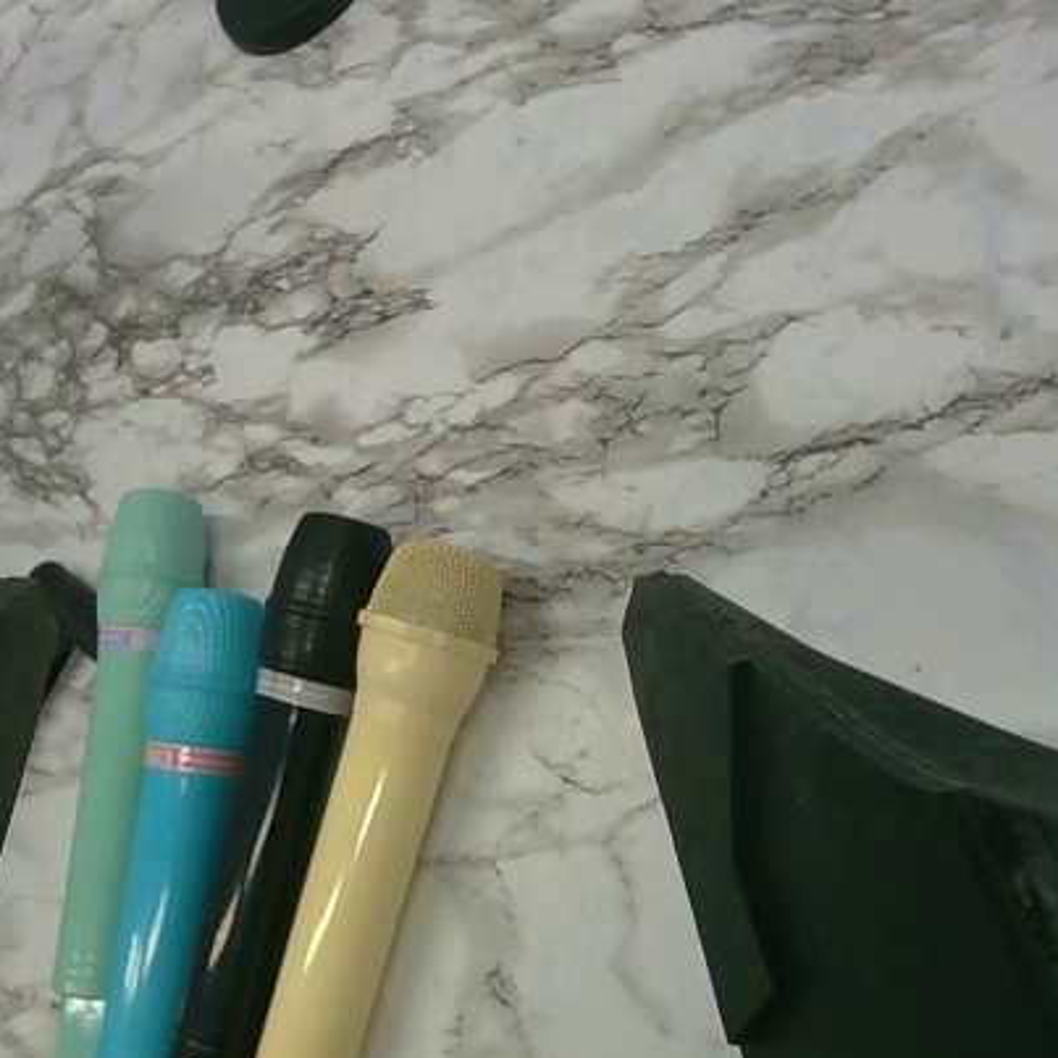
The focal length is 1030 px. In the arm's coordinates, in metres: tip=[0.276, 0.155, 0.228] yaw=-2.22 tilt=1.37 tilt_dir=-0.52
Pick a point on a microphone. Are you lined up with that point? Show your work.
Microphone: at (431, 618)
Where the gripper would land, going straight down: (741, 796)
Gap right in the picture ~ -0.078 m
Gap up in the picture ~ 0.059 m
Picture right, in the arm's axes = (cos(yaw), sin(yaw)) = (cos(-2.22), sin(-2.22)) = (-0.605, -0.797)
Picture up, in the arm's axes = (-sin(yaw), cos(yaw)) = (0.797, -0.605)
Move = gap right * picture right + gap up * picture up = -0.078 * (-0.605, -0.797) + 0.059 * (0.797, -0.605) = (0.094, 0.026) m
Goal = tip + move = (0.276, 0.155) + (0.094, 0.026) = (0.370, 0.181) m
Length of the move = sqrt(0.094**2 + 0.026**2) = 0.098 m
Lined up (within 0.02 m)? 0.098 >= 0.02, so no
